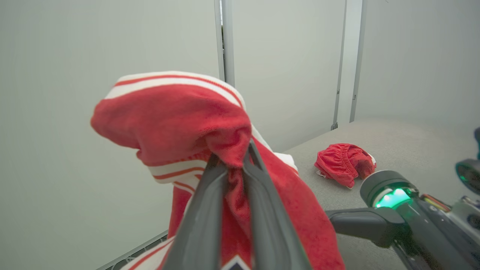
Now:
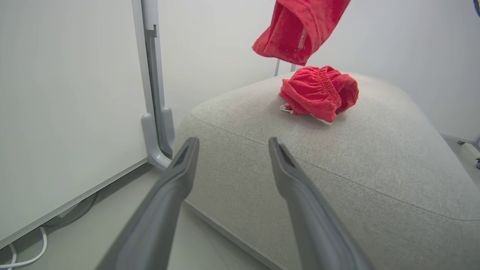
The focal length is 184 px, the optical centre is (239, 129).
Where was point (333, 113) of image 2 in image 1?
[352, 181]
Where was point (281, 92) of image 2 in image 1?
[315, 162]
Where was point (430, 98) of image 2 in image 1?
out of view
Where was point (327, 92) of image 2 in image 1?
[346, 167]
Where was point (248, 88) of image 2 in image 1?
[298, 151]
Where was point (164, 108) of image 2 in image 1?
hidden
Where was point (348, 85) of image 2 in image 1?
[361, 162]
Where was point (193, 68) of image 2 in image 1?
[259, 130]
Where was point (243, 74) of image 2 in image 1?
[301, 127]
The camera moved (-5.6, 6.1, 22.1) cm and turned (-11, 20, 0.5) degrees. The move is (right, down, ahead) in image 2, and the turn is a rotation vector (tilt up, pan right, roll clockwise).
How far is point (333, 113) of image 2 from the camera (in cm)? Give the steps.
Match in image 1: (352, 181)
Lens distortion: small
With the camera's turn undone = (352, 181) rotated by (11, -20, -0.5) degrees = (275, 139)
Parallax in x = 275 - 333 = -58 px
Pixels from centre = 275 - 239 = 36 px
Depth = (focal length * move right - pixels from centre * move ahead) / parallax = (184 * (-5.6) - 36 * 22.1) / (-58) = (-1030.4 - 795.6) / (-58) = -1826 / (-58) = 31.5 cm
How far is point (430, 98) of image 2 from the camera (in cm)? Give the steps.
Match in image 1: out of view, so can't triangulate
Depth by eye: about 94.0 cm
